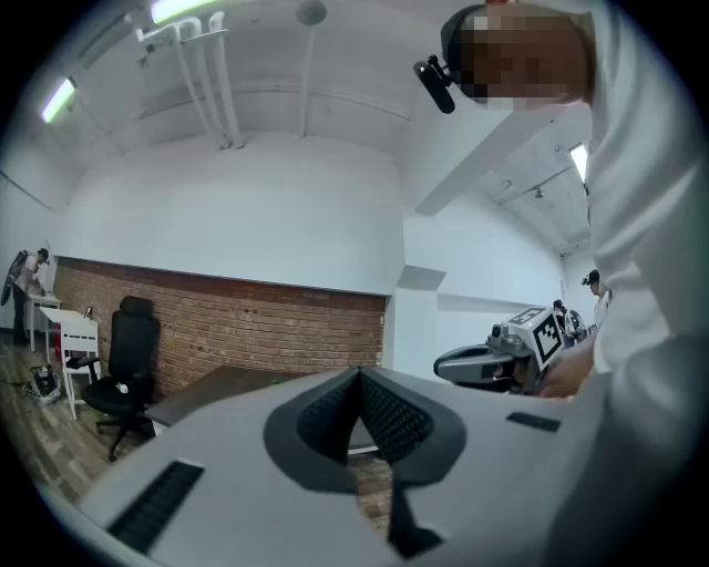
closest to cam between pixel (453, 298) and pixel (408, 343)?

Pixel (408, 343).

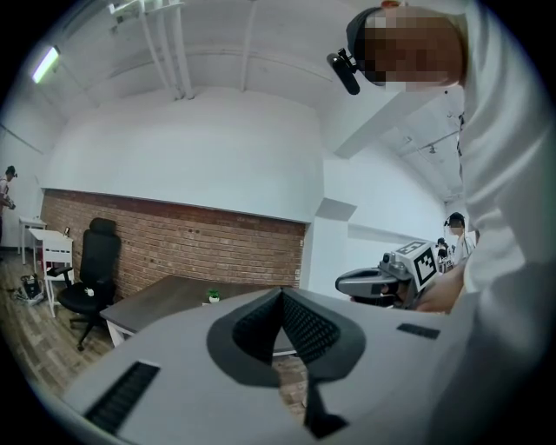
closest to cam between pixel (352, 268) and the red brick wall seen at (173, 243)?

The red brick wall seen at (173, 243).

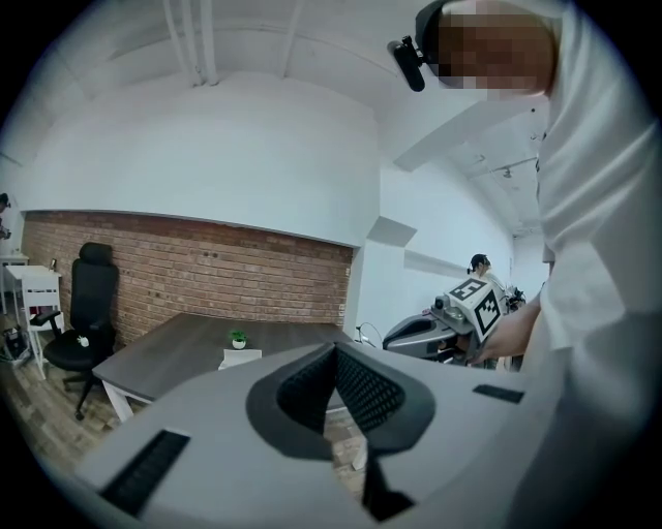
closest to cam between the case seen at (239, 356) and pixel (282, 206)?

The case seen at (239, 356).

